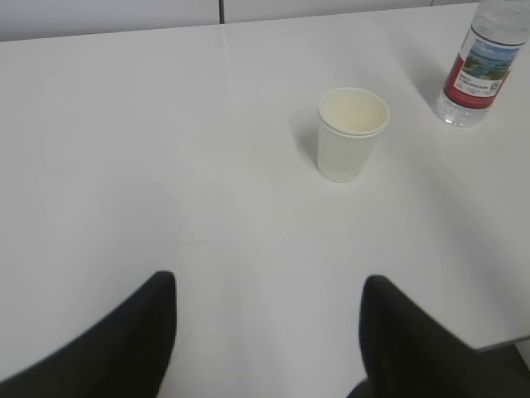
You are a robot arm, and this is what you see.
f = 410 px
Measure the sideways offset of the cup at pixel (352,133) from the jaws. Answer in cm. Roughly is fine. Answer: 8 cm right
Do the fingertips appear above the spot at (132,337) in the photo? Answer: Yes
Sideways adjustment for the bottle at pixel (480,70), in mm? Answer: 232 mm right
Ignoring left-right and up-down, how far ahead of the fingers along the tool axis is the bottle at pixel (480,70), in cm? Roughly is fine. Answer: Approx. 37 cm
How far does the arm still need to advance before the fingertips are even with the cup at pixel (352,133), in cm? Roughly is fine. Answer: Approx. 28 cm
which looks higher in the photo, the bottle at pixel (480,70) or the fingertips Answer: The bottle at pixel (480,70)
